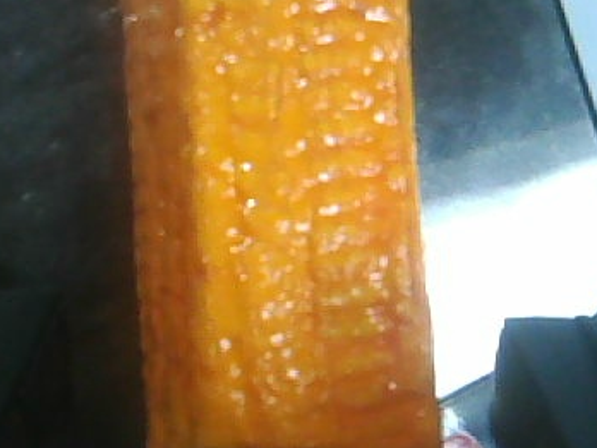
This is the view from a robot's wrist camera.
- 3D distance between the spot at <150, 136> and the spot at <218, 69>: 1.3 cm
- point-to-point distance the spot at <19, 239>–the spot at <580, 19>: 14.6 cm
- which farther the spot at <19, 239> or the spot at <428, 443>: The spot at <19, 239>
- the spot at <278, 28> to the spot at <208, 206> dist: 2.4 cm
